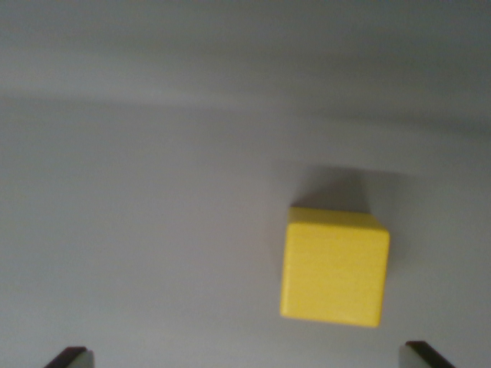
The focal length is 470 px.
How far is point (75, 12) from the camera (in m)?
0.24
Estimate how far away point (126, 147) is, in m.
0.25
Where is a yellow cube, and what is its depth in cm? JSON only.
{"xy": [336, 249], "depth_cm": 20.5}
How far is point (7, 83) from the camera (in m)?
0.25
